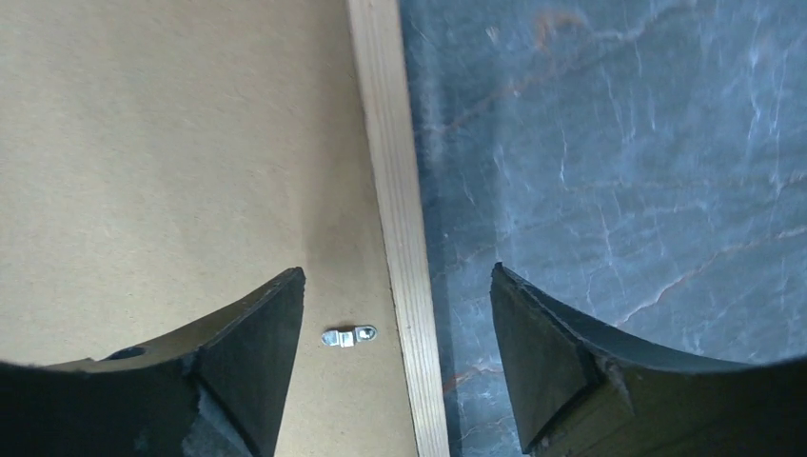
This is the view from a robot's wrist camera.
Which way, and how far, should the hand shift sideways to be centered on the metal clip? Report lengths in millimeters. Roughly is fine.
24 mm to the left
